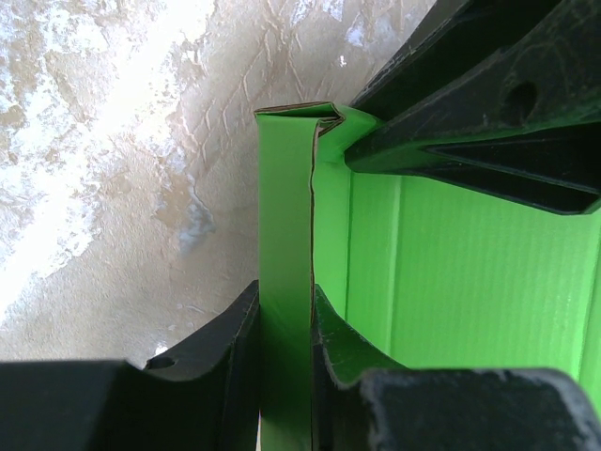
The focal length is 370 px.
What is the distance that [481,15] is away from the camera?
86 mm

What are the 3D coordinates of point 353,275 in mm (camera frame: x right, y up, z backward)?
(23, -23, -180)

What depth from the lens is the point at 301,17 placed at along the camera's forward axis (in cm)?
15.4

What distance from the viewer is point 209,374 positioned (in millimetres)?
62

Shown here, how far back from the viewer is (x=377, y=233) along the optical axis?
173 mm

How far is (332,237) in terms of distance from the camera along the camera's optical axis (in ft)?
0.539

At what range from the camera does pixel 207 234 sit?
6.25 inches

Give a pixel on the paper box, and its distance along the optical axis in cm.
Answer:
[284,311], 10.7 cm

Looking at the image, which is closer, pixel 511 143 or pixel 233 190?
pixel 511 143

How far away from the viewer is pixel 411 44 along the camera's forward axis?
10.7cm

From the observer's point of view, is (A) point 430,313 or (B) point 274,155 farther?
(A) point 430,313

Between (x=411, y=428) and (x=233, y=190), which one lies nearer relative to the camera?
(x=411, y=428)

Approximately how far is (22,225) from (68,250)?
1.7 cm

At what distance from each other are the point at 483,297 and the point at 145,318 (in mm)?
147

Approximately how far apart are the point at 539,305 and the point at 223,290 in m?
0.136

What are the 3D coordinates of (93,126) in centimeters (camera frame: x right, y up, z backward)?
(-8.0, 3.8, -13.6)

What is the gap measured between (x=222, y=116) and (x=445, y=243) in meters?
0.111

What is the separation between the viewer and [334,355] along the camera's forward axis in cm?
7.7
